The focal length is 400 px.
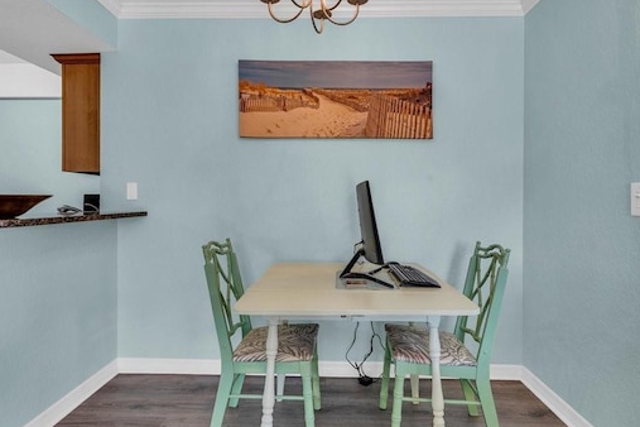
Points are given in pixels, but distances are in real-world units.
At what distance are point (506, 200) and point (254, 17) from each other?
1903 mm

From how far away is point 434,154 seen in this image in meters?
2.41

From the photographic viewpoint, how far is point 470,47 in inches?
94.5

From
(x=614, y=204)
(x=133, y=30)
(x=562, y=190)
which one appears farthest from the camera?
(x=133, y=30)

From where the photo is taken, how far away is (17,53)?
2607 millimetres

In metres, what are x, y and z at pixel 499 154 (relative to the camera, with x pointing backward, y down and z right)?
(-2.41, -0.36, 1.09)

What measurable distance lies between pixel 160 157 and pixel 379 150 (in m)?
1.35

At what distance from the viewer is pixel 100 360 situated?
2330 millimetres

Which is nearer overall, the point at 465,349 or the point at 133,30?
the point at 465,349

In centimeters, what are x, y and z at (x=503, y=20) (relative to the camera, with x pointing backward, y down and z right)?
(-239, -117, 111)

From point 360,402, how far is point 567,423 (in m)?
1.00

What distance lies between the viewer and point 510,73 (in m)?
2.40

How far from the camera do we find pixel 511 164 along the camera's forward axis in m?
2.41

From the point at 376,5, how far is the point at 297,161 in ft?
3.44

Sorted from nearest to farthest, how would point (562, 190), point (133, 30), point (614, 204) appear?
point (614, 204), point (562, 190), point (133, 30)

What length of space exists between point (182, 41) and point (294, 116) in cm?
85

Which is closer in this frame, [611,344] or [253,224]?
[611,344]

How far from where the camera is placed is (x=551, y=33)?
2.11 m

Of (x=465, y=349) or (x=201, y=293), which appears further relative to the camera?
(x=201, y=293)

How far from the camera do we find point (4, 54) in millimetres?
3316

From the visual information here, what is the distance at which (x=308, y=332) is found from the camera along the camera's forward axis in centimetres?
195

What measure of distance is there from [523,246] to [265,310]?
1751mm

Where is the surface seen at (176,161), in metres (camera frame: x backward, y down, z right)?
(-2.46, -0.33, -0.89)
